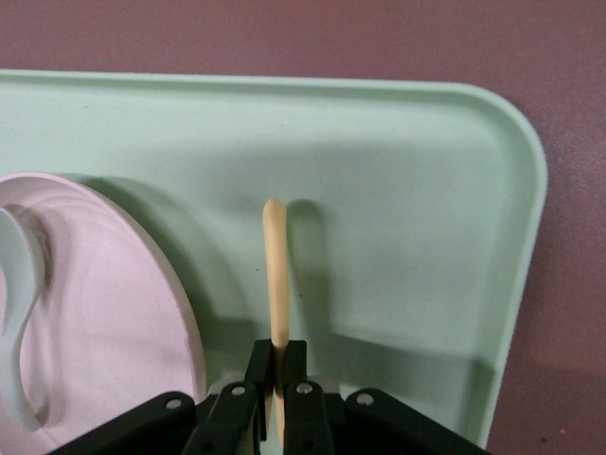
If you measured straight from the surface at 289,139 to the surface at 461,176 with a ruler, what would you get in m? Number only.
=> 0.072
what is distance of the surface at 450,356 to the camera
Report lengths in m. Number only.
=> 0.147
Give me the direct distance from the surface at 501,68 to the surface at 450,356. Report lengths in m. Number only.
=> 0.110
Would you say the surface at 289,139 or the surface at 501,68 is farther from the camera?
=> surface at 289,139
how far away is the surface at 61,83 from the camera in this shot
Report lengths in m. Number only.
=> 0.206
